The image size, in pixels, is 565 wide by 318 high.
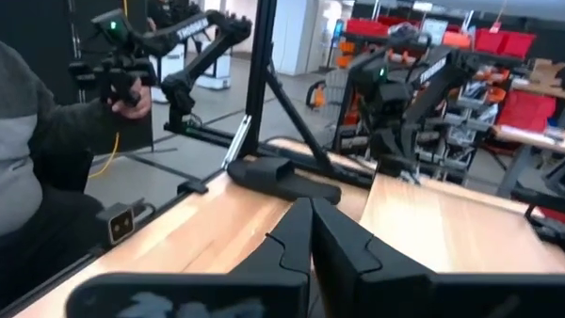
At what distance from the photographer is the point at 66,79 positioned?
1.840 meters

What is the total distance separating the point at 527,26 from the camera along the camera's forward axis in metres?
2.972

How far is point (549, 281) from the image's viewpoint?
0.034 m

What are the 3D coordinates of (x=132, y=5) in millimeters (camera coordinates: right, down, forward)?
(-1005, -1030, 1989)

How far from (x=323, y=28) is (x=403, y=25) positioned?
300.9 centimetres

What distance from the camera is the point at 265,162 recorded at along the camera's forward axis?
0.642 metres

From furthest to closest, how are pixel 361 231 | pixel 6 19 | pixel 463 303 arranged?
pixel 6 19
pixel 361 231
pixel 463 303

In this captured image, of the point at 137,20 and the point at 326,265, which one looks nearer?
the point at 326,265

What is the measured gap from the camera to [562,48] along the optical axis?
9.372 ft

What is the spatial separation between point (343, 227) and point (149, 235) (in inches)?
18.05

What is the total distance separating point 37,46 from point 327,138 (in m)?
2.060

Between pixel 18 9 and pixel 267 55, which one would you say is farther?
pixel 18 9

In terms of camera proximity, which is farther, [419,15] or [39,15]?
[419,15]

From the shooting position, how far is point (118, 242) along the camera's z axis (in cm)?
43.6

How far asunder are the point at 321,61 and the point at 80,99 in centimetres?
373.3

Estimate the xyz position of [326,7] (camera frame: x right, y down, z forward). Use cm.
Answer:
(65.6, -228.5, 451.6)

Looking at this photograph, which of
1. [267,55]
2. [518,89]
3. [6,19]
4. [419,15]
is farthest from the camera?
[419,15]

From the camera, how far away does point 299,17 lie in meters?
4.514

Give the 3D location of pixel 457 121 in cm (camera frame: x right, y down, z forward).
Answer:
(104.1, -22.2, 180.0)

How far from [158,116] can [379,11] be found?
265.0 centimetres

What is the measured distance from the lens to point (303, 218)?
84 millimetres

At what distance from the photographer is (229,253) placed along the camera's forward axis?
0.457 metres

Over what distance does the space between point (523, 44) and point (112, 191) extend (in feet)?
8.249
